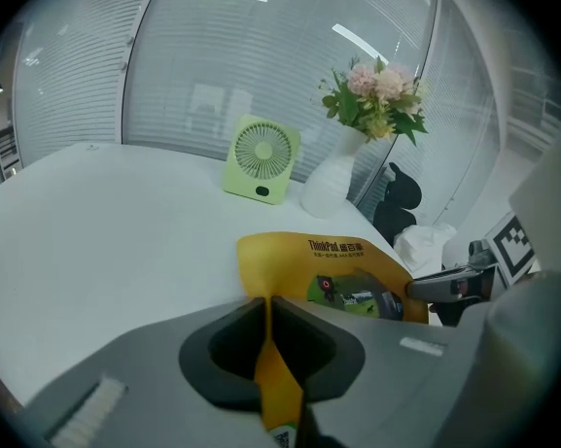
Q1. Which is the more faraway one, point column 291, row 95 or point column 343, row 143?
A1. Point column 291, row 95 is further.

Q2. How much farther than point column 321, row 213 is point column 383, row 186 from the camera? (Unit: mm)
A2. Roughly 339 mm farther from the camera.

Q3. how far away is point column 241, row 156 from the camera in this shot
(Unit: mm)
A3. The camera is 263 mm from point column 241, row 156.

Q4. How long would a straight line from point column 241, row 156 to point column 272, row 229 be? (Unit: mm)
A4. My estimate is 155 mm.

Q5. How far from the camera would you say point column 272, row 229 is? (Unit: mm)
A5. 236 mm.

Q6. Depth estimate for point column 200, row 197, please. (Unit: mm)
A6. The depth is 235 mm.

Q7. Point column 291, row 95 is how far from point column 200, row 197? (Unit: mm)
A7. Approximately 434 mm.

